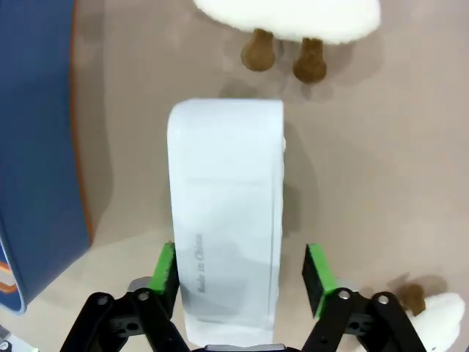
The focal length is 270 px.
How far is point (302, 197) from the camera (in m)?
0.166
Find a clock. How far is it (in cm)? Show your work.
Location: (226, 213)
Edge pixels: (173, 222), (281, 222)
Apparent span = 281 − 173 = 108 px
Physical span ≈ 4.5 cm
Distance = focal length × physical span / apparent span = 270 × 4.5 / 108 = 11.2 cm
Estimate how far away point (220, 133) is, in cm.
9.8
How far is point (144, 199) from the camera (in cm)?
19.0
